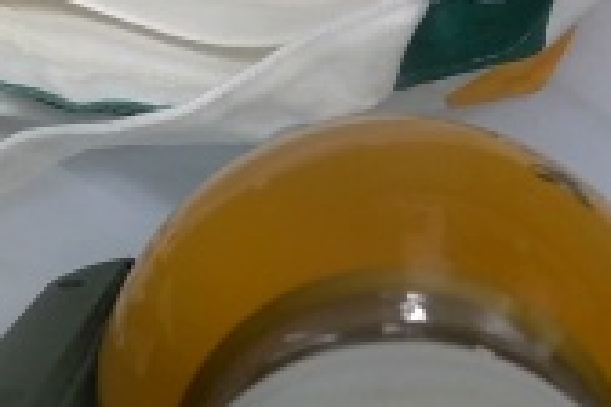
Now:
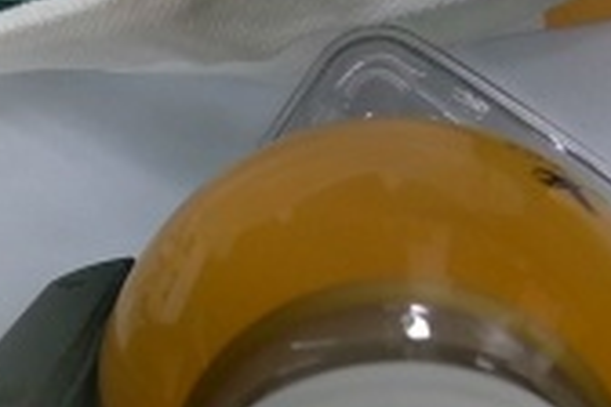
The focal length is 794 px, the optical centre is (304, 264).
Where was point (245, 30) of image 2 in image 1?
[251, 126]
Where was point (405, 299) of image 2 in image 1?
moved
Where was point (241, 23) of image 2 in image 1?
[250, 123]
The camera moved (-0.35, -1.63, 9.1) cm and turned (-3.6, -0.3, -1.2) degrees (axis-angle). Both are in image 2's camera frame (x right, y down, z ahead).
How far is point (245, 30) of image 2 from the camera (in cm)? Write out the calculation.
In image 1: (251, 126)
Lens distortion: small
Without the rotation = (251, 126) rotated by (3.6, 0.3, 1.2) degrees = (258, 73)
Shift in y = 73 - 30 = 43 px
Pixels from centre = 73 - 264 = -191 px
Depth = (focal length × move down - pixels from centre × move ahead) / shift = (794 × (-1.63) - (-191) × 9.1) / 43 = (-1294.22 - (-1738.1)) / 43 = 443.88 / 43 = 10.3 cm
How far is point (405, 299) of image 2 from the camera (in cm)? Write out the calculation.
In image 1: it moved, so can't triangulate
Depth ≈ 7.1 cm
